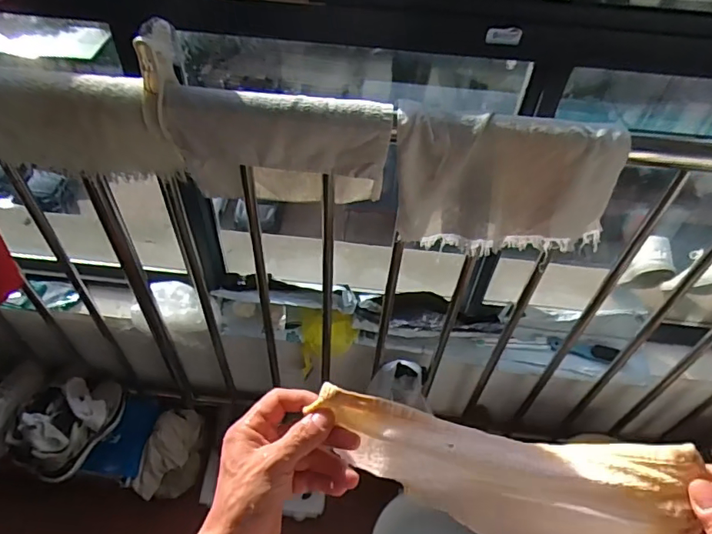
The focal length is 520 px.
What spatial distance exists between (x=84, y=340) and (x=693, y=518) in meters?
1.315

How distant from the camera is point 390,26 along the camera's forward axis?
789mm

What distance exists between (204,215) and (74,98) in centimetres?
43.8

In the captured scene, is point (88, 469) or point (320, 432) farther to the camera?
point (88, 469)

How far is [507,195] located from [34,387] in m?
1.284

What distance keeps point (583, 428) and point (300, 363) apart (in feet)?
2.506

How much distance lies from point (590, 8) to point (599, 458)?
0.637m

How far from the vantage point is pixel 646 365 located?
124.2 cm

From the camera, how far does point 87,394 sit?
1.345 meters

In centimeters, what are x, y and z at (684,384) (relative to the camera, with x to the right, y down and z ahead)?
(80.1, 28.6, 125.6)

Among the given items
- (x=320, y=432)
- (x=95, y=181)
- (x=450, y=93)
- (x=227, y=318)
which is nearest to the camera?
(x=320, y=432)

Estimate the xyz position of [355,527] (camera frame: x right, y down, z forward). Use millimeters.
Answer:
(-1, 671, 1329)

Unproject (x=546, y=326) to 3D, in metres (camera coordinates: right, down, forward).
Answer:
(0.471, 0.147, 1.274)

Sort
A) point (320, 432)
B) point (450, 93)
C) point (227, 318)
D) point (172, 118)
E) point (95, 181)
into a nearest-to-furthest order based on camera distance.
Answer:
point (320, 432) → point (172, 118) → point (95, 181) → point (450, 93) → point (227, 318)

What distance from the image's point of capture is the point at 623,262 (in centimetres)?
88.3

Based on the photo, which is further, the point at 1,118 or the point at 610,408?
the point at 610,408

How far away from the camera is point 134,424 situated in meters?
1.429

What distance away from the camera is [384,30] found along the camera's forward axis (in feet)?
2.628

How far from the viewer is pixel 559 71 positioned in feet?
2.644

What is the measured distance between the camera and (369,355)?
1.260 m

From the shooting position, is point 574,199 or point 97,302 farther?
point 97,302

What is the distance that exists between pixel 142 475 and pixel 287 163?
1.019m

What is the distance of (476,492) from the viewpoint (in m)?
0.538
